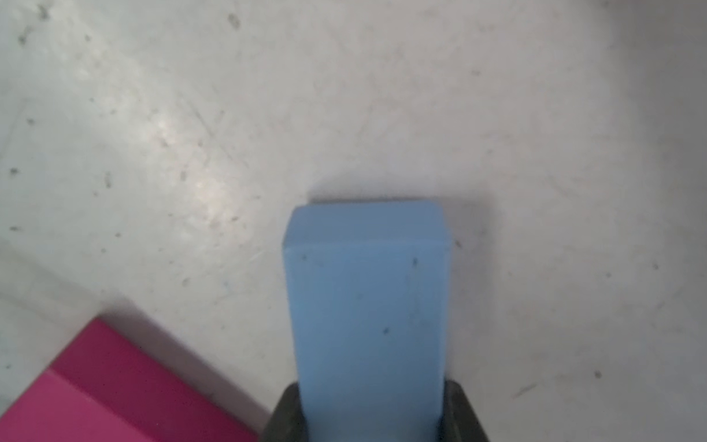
depth from camera for the spot at 183,327
Measure in millimetres.
Roughly 95 mm.
From where the camera is, is the spot at 198,324 the more distant one compared to the spot at 347,317?
Yes
Give the 3D distance separating the spot at 66,257 and the spot at 198,324. Measure in millimetres.
I get 30 mm.
Depth to the spot at 376,131, please. Measure in millimetres.
The camera is 72 mm from the spot at 376,131.
Identify the one closer to the camera: the spot at 683,56 or the spot at 66,257.
The spot at 683,56, I think.
Report the depth value at the spot at 193,227. Measure in millimetres.
84 mm from the camera.
